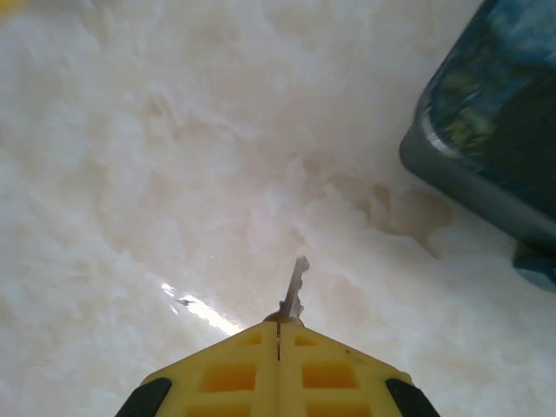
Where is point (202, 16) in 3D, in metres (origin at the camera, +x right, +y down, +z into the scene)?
(-0.041, -0.107, 0.185)

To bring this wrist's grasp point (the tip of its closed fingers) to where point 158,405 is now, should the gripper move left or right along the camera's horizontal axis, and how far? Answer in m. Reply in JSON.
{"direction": "left", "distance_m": 0.021}

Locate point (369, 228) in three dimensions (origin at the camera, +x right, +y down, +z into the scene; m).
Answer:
(0.045, 0.008, 0.167)

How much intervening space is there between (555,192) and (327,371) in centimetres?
7.2

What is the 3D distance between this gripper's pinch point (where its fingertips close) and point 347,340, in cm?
8.9

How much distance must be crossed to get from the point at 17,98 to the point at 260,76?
0.521 feet

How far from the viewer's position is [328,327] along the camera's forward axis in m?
0.173

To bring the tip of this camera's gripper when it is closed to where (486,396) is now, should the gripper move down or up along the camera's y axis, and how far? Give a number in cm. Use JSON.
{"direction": "down", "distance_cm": 5.0}

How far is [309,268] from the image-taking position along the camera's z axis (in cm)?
17.4

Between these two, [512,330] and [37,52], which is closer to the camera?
[512,330]

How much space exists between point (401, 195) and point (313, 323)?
0.255ft

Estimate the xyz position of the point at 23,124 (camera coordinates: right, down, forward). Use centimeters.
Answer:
(-16.1, -5.5, 21.3)

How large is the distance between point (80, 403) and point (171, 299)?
0.092 meters

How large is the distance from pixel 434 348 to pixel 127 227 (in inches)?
6.90

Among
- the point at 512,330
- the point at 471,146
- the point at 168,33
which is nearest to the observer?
the point at 471,146

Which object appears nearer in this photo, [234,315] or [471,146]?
[471,146]

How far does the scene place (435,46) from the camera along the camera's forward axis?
0.159 metres

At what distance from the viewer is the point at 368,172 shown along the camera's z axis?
0.167 meters

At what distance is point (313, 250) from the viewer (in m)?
0.174

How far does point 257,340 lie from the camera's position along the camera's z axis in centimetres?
8.0

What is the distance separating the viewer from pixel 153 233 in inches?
7.63

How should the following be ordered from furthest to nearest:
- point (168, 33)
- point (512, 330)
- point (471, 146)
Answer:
point (168, 33) > point (512, 330) > point (471, 146)

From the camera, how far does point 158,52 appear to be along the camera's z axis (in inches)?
7.53

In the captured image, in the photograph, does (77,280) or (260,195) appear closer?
(260,195)

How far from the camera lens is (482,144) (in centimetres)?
8.9

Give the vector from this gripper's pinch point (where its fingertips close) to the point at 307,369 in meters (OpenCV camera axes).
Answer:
(0.006, -0.003, -0.023)

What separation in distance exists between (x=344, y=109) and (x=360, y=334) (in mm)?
112
